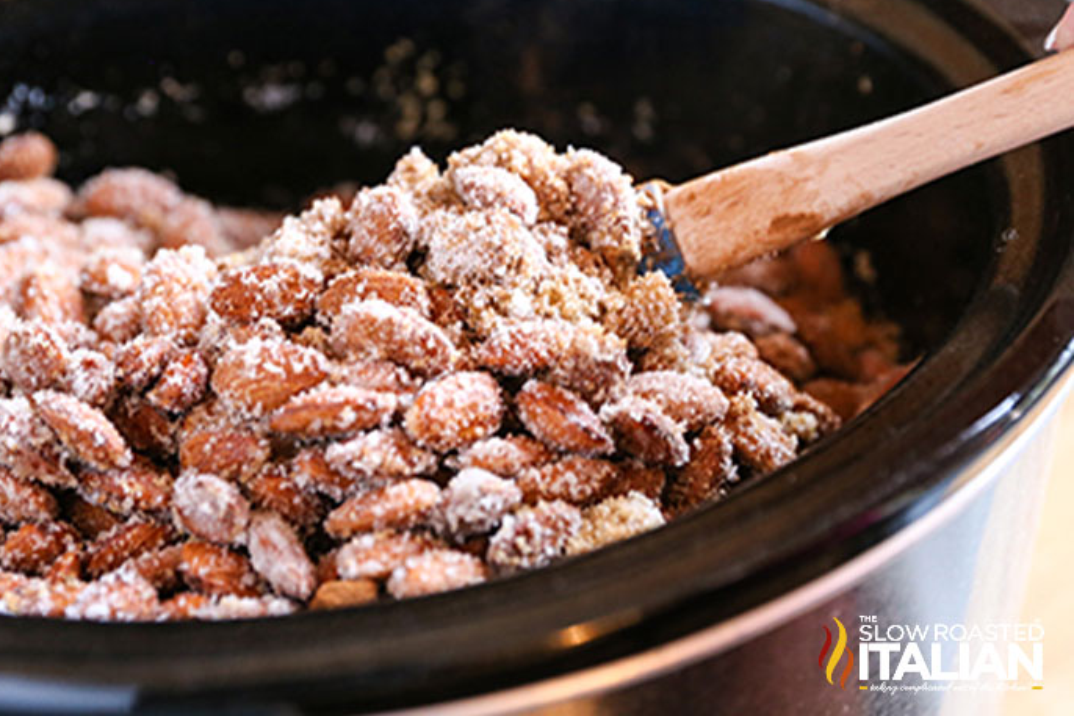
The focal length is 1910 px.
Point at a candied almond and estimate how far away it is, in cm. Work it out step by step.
Pixel: (556, 354)
Opposite edges: (478, 345), (628, 364)
Span in pixels = √((628 - 478)² + (364 - 345)²) = 151 px
Physical span ≈ 2.6 cm
Depth = focal length × physical span / span in pixels = 1910 × 2.6 / 151 = 32.9 cm
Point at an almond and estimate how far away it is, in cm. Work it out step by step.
Pixel: (332, 412)
Opposite edges: (270, 422), (396, 403)
Span in pixels = √((396 - 270)² + (422 - 403)²) = 127 px
Physical span ≈ 2.1 cm
Depth = focal length × physical span / span in pixels = 1910 × 2.1 / 127 = 31.6 cm
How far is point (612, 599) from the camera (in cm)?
27.0
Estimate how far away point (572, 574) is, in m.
0.28
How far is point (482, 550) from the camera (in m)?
0.31
